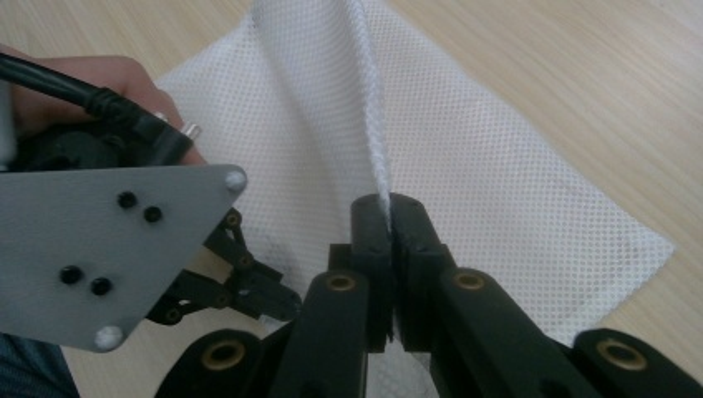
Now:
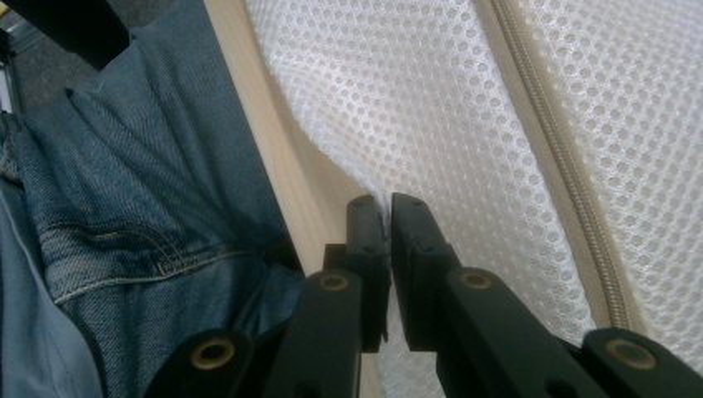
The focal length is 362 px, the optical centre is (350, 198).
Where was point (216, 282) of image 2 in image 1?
out of view
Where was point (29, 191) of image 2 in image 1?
out of view
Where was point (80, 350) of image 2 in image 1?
out of view
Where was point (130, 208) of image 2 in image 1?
out of view
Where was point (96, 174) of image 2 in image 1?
out of view
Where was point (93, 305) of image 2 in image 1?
out of view
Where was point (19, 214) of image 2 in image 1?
out of view
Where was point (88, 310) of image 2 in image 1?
out of view
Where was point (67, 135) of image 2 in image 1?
out of view
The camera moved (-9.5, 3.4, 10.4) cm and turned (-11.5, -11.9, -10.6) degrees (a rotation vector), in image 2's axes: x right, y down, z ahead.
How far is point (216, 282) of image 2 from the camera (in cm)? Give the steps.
Same point in image 1: out of view, so can't triangulate
Depth ≈ 21.0 cm
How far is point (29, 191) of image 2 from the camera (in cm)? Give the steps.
Same point in image 1: out of view, so can't triangulate
Depth ≈ 18.6 cm
